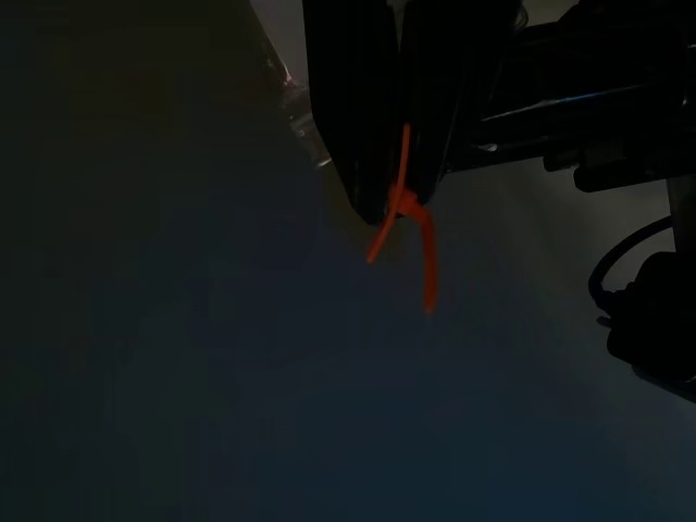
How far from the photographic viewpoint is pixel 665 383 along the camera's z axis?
0.445ft

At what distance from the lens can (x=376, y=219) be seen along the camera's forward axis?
0.094m

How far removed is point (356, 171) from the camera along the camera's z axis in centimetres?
8.2
